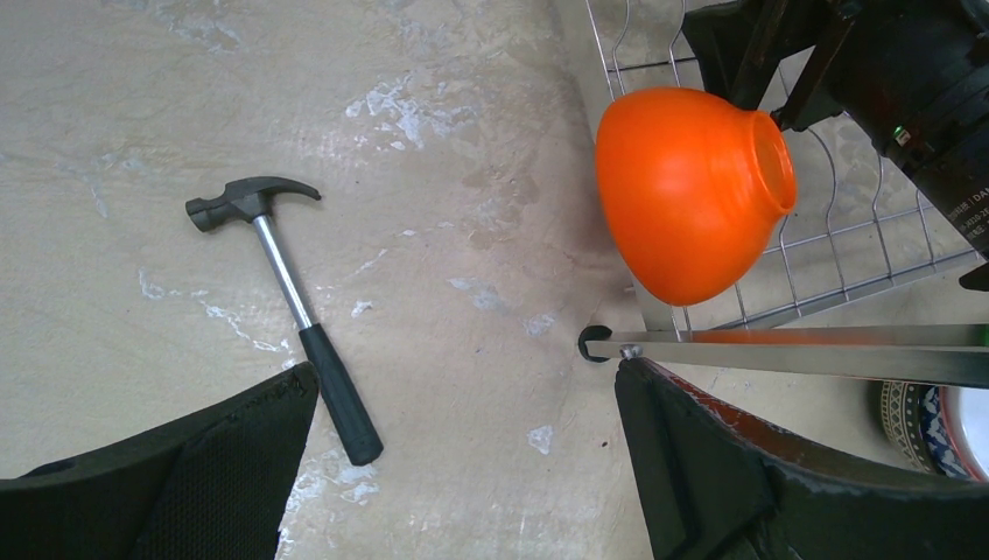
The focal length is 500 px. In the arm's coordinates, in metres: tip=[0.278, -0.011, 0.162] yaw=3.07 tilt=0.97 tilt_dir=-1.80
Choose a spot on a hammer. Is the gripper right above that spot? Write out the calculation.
Hammer: pixel (242, 203)
Going straight down, the gripper lands at: (427, 357)
Gap right in the image ~ -0.101 m
Gap up in the image ~ 0.079 m
Image right, in the arm's axes = (cos(yaw), sin(yaw)) = (cos(3.07), sin(3.07)) = (-0.997, 0.072)
Image up, in the arm's axes = (-sin(yaw), cos(yaw)) = (-0.072, -0.997)
Move = gap right * image right + gap up * image up = -0.101 * (-0.997, 0.072) + 0.079 * (-0.072, -0.997) = (0.095, -0.086) m
Goal = tip + move = (0.278, -0.011) + (0.095, -0.086) = (0.373, -0.097) m
Distance to move = sqrt(0.095**2 + (-0.086)**2) = 0.128 m
Lined up (within 0.02 m)? 0.128 >= 0.02, so no
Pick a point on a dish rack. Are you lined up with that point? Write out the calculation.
Dish rack: pixel (863, 239)
Going straight down, the gripper lands at: (427, 357)
Gap right in the image ~ 0.326 m
Gap up in the image ~ 0.088 m
Image right, in the arm's axes = (cos(yaw), sin(yaw)) = (cos(3.07), sin(3.07)) = (-0.997, 0.072)
Image up, in the arm's axes = (-sin(yaw), cos(yaw)) = (-0.072, -0.997)
Move = gap right * image right + gap up * image up = 0.326 * (-0.997, 0.072) + 0.088 * (-0.072, -0.997) = (-0.331, -0.064) m
Goal = tip + move = (0.278, -0.011) + (-0.331, -0.064) = (-0.053, -0.075) m
Distance to move = sqrt((-0.331)**2 + (-0.064)**2) = 0.337 m
Lined up (within 0.02 m)? 0.337 >= 0.02, so no
